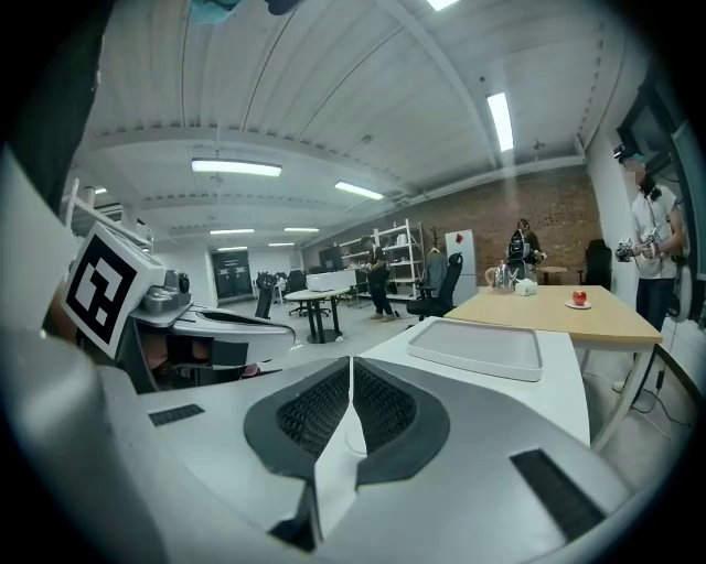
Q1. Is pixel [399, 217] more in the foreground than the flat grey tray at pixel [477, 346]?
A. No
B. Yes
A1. A. No

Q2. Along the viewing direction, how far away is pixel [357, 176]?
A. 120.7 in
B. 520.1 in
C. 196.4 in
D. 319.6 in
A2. A. 120.7 in

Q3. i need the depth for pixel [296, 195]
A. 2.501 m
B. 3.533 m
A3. B. 3.533 m

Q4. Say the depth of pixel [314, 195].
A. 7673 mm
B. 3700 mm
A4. B. 3700 mm

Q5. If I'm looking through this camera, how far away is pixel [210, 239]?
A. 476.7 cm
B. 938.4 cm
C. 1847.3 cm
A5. A. 476.7 cm

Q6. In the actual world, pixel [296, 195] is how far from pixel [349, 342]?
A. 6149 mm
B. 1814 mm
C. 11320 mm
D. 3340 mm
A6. D. 3340 mm

